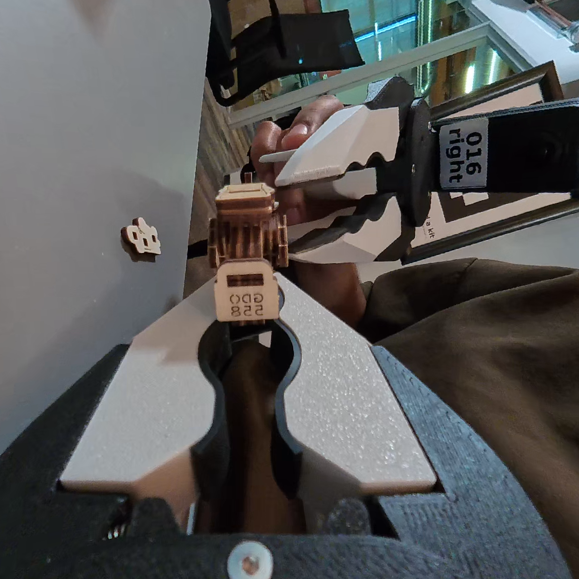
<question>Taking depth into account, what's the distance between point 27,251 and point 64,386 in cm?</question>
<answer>4.0 cm</answer>
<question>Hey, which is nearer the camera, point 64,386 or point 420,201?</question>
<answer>point 64,386</answer>
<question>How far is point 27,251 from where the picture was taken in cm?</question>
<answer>10.2 cm</answer>
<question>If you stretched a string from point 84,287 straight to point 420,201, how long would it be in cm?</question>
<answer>20.0 cm</answer>
